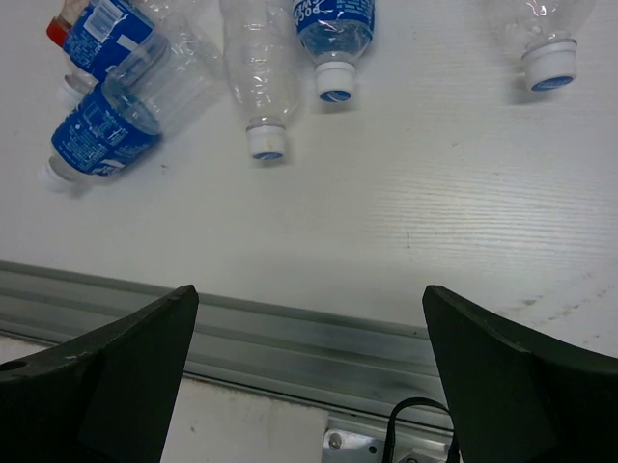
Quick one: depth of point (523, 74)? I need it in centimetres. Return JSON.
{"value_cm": 28.5}
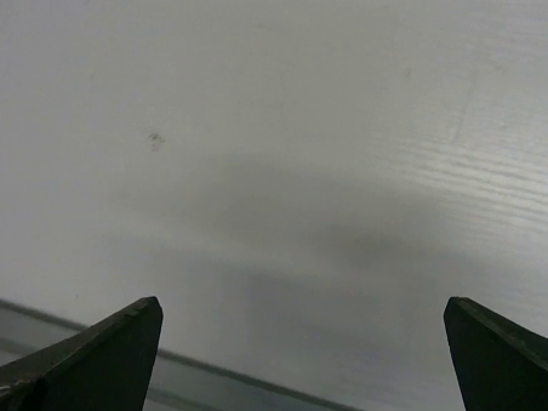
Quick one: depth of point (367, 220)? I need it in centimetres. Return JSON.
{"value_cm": 23.3}
